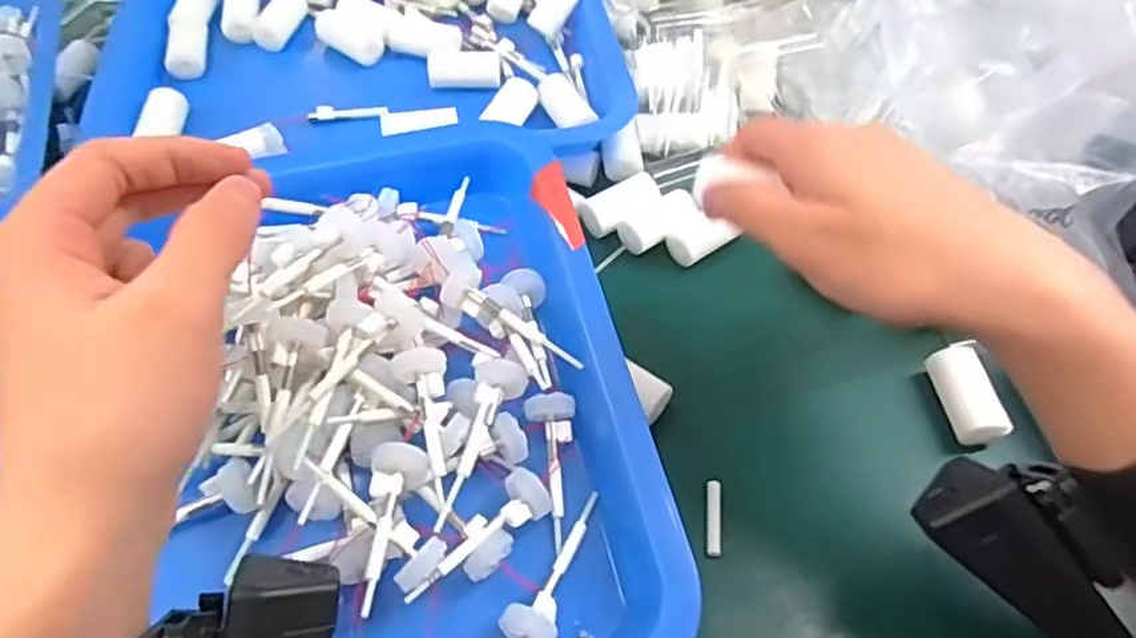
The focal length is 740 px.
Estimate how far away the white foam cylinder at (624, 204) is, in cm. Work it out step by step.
Edge pixels: (583, 223), (656, 183)
Real size ≈ 4.4 cm
Size in the image = √((656 − 583)² + (223 − 183)²) = 83 px
Depth = focal length × real size / size in the image = 740 × 4.4 / 83 = 39.2 cm
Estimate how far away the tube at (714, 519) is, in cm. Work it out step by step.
Edge pixels: (714, 479), (713, 558)
Real size ≈ 3.2 cm
Size in the image = √((714 − 713)² + (558 − 479)²) = 79 px
Depth = focal length × real size / size in the image = 740 × 3.2 / 79 = 30.0 cm
